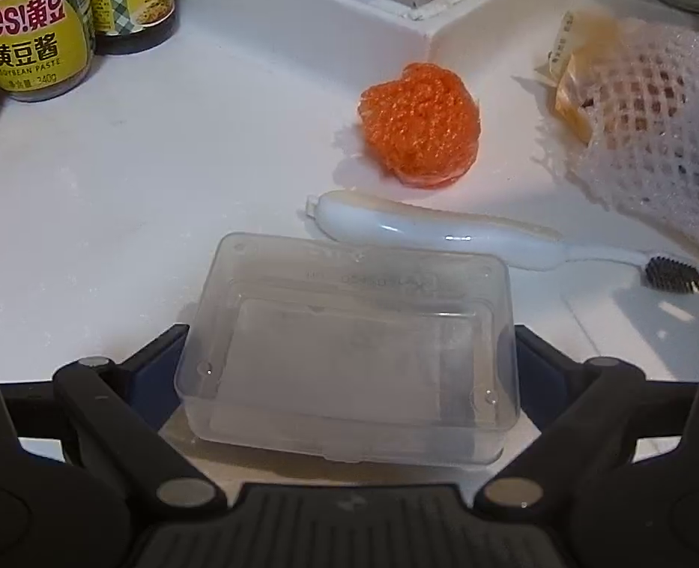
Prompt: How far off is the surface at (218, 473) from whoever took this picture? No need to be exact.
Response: ~162 mm

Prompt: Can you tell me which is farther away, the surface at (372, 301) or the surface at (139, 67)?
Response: The surface at (139, 67)

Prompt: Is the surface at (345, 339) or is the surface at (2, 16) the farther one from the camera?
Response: The surface at (2, 16)

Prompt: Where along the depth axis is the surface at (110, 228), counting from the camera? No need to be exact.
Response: ~223 mm

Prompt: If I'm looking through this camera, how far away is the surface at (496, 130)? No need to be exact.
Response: ~286 mm

